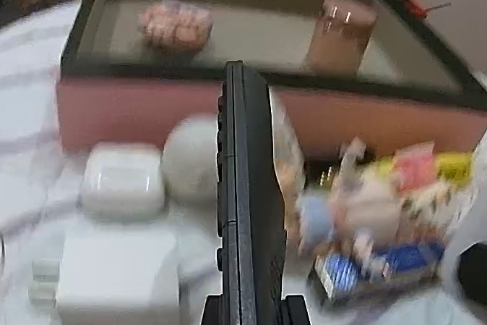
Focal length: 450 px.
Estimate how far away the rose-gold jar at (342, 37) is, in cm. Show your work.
Real size ≈ 4.4 cm
Edge pixels: (314, 29), (367, 45)
Size in pixels = √((367 - 314)² + (45 - 29)²) = 55 px
Distance from the camera = focal length · real size / size in pixels = 450 · 4.4 / 55 = 36.0 cm
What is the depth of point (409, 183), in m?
0.236
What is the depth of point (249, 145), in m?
0.110
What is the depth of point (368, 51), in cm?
40.9
